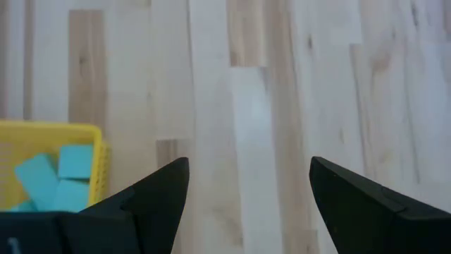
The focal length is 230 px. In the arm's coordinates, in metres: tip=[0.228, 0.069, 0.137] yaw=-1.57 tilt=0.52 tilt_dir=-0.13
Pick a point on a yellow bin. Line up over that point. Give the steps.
Yellow bin: pixel (29, 137)
Where the gripper would land: (227, 165)
Offset right in the picture ~ -0.192 m
Offset up in the picture ~ 0.025 m
Picture right, in the arm's axes = (cos(yaw), sin(yaw)) = (cos(-1.57), sin(-1.57)) = (0.001, -1.000)
Picture up, in the arm's axes = (-sin(yaw), cos(yaw)) = (1.000, 0.001)
Move = offset right * picture right + offset up * picture up = -0.192 * (0.001, -1.000) + 0.025 * (1.000, 0.001) = (0.025, 0.192) m
Goal = tip + move = (0.228, 0.069) + (0.025, 0.192) = (0.253, 0.261) m
Distance to move = sqrt(0.025**2 + 0.192**2) = 0.194 m
Lined up before the move (within 0.02 m)? 0.194 >= 0.02, so no
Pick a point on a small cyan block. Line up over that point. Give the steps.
Small cyan block: pixel (75, 154)
Where the gripper would land: (227, 165)
Offset right in the picture ~ -0.145 m
Offset up in the picture ~ 0.009 m
Picture right, in the arm's axes = (cos(yaw), sin(yaw)) = (cos(-1.57), sin(-1.57)) = (0.001, -1.000)
Picture up, in the arm's axes = (-sin(yaw), cos(yaw)) = (1.000, 0.001)
Move = offset right * picture right + offset up * picture up = -0.145 * (0.001, -1.000) + 0.009 * (1.000, 0.001) = (0.009, 0.145) m
Goal = tip + move = (0.228, 0.069) + (0.009, 0.145) = (0.237, 0.214) m
Distance to move = sqrt(0.009**2 + 0.145**2) = 0.145 m
Lined up before the move (within 0.02 m)? 0.145 >= 0.02, so no
